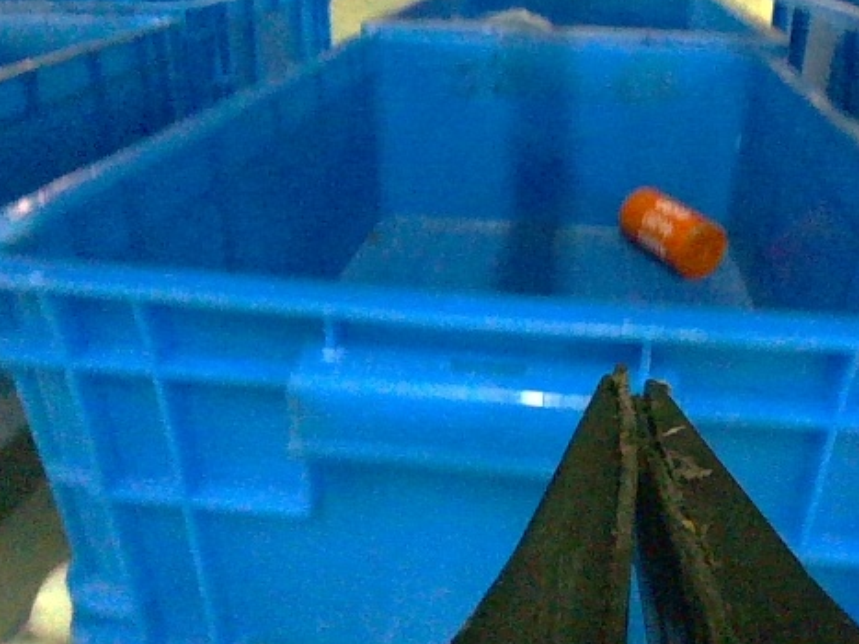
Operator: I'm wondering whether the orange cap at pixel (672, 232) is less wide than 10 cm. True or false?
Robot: true
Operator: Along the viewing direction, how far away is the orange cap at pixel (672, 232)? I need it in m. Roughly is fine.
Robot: It's roughly 0.55 m from the lens.
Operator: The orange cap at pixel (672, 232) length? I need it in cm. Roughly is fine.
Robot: Maybe 9 cm.
